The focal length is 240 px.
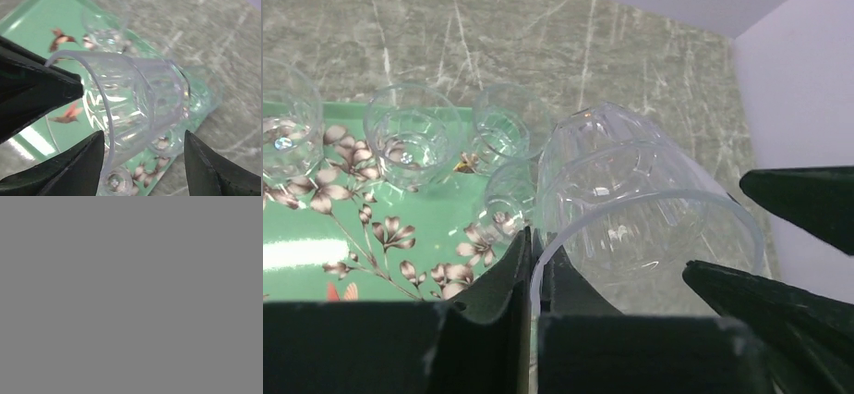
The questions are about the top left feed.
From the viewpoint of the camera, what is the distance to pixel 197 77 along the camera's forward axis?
0.485 metres

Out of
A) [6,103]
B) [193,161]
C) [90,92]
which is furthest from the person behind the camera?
[90,92]

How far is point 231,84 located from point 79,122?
318mm

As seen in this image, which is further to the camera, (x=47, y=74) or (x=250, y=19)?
(x=250, y=19)

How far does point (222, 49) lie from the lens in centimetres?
50.2

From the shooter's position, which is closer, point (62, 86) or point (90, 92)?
point (62, 86)

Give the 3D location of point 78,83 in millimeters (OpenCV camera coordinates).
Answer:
(-39, -10, 183)

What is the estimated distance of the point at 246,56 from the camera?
49.6cm

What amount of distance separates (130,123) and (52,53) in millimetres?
407

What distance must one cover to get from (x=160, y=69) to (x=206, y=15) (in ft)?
1.357

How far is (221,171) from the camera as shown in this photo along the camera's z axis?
7.9 cm

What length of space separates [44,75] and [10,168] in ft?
1.179

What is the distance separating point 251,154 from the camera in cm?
43.5

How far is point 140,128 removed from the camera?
6.08 inches

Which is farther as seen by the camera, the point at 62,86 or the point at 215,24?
the point at 215,24

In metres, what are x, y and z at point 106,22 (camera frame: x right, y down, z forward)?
(-0.050, -0.163, 0.524)

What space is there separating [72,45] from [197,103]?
0.932 ft

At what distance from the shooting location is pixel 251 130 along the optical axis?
44.9cm

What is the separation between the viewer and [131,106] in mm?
149

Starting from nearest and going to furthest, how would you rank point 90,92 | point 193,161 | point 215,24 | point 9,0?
point 193,161 < point 90,92 < point 215,24 < point 9,0

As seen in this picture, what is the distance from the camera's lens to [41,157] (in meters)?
0.445

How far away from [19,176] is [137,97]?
0.087 metres

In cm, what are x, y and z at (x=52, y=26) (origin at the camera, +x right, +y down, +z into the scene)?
(-16.5, -15.1, 52.6)
